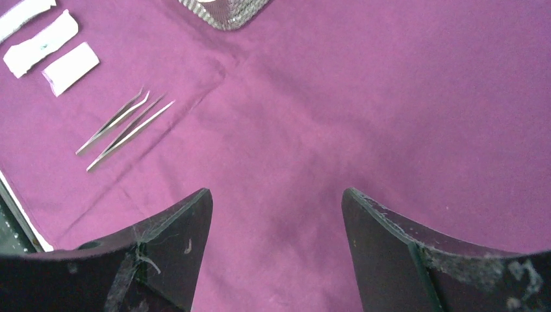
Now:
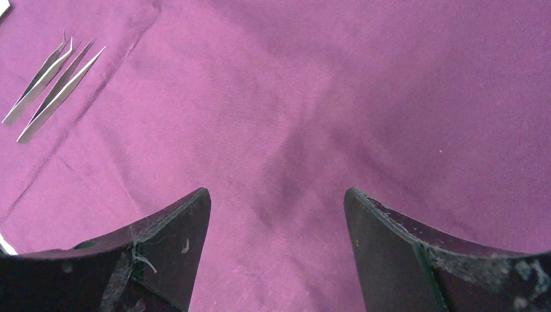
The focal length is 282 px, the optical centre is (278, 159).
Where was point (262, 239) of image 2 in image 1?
[297, 272]
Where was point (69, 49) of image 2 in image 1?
[144, 100]
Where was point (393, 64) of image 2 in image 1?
[409, 136]
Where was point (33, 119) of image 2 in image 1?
[104, 153]
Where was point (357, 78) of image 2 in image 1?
[381, 145]
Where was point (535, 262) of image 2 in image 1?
on the gripper
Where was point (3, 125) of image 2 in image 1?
[76, 156]
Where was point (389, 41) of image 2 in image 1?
[406, 119]
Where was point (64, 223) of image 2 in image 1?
hidden
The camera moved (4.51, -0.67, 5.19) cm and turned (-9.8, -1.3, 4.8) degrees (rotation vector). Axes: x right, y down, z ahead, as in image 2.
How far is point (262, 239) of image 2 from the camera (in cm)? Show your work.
Match in image 1: (297, 272)
Lens distortion: small
Corrected for the turn = (297, 272) rotated by (9.8, 1.3, -4.8) degrees = (309, 217)
Shift in x = 309 - 262 = 47 px
Pixels from centre = 309 - 278 = 31 px
Depth = (focal length * move right - pixels from centre * move ahead) / shift = (282 * 4.51 - 31 * 5.19) / 47 = (1271.82 - 160.89) / 47 = 1110.93 / 47 = 23.6 cm
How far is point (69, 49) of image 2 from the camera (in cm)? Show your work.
Match in image 1: (144, 100)
Lens distortion: small
Corrected for the turn = (144, 100) rotated by (9.8, 1.3, -4.8) degrees = (139, 60)
Shift in x = 139 - 69 = 70 px
Pixels from centre = 139 - 278 = -139 px
Depth = (focal length * move right - pixels from centre * move ahead) / shift = (282 * 4.51 - (-139) * 5.19) / 70 = (1271.82 - (-721.41)) / 70 = 1993.23 / 70 = 28.5 cm
